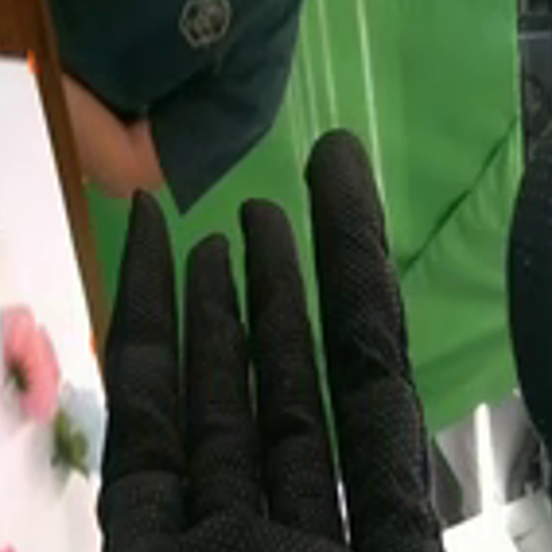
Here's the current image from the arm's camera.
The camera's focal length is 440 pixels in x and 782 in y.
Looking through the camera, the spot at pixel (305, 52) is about 50.4 in away.
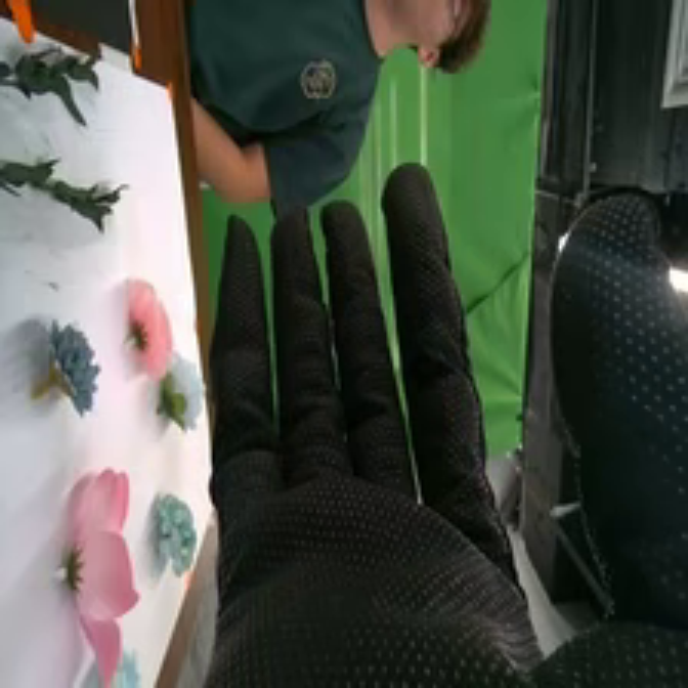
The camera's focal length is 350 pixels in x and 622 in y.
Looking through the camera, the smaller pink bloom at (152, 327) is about 11.0 in away.
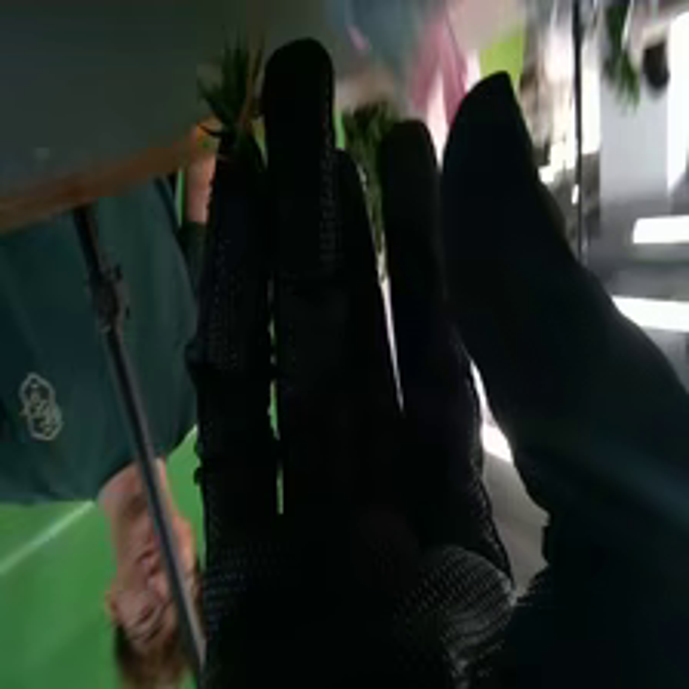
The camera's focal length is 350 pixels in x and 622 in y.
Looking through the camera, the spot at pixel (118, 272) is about 14.2 in away.
